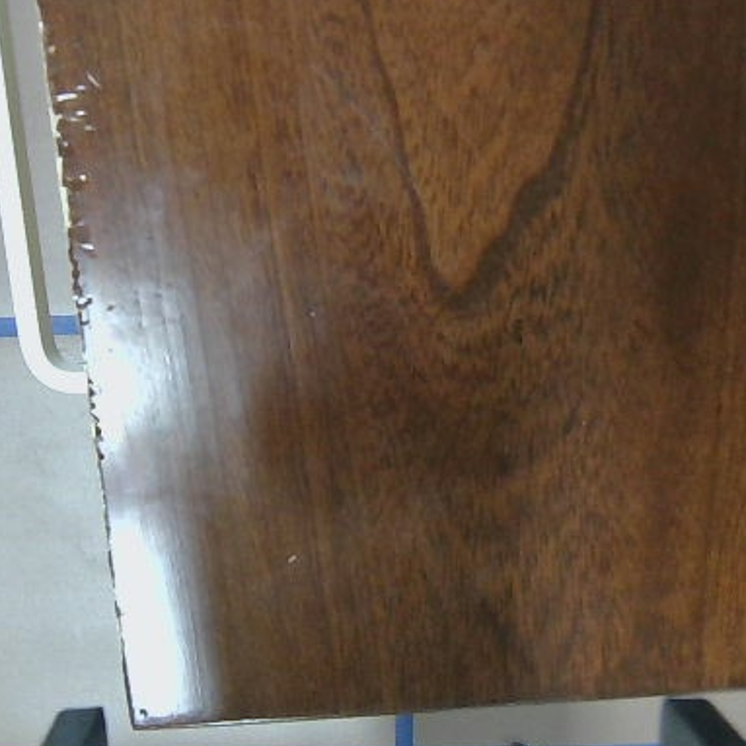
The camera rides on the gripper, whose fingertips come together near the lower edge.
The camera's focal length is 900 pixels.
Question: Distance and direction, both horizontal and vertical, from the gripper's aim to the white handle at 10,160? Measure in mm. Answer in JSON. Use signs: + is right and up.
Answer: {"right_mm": -108, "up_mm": 118}

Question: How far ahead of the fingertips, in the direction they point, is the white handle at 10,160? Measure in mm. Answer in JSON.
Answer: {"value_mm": 140}

